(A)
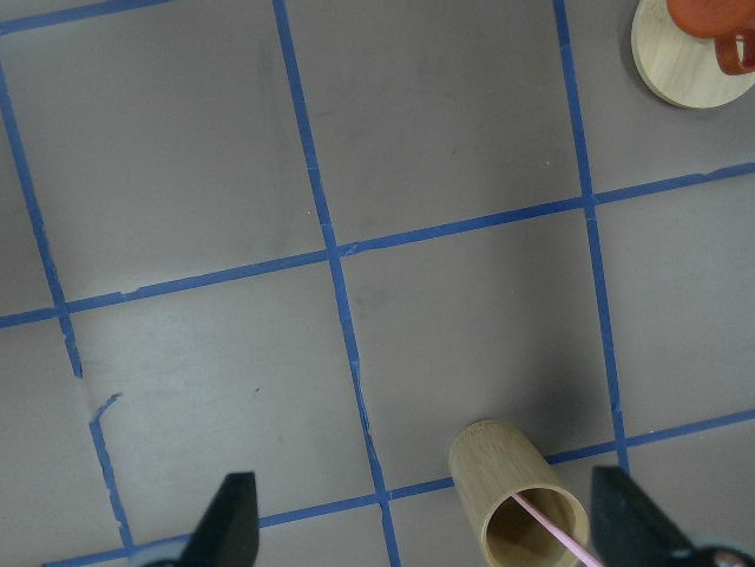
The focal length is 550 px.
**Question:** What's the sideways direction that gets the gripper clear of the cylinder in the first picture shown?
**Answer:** left

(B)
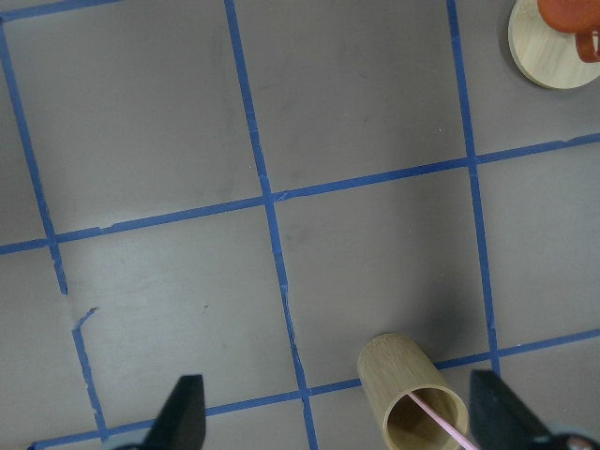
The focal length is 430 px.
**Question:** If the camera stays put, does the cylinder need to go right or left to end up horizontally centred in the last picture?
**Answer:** left

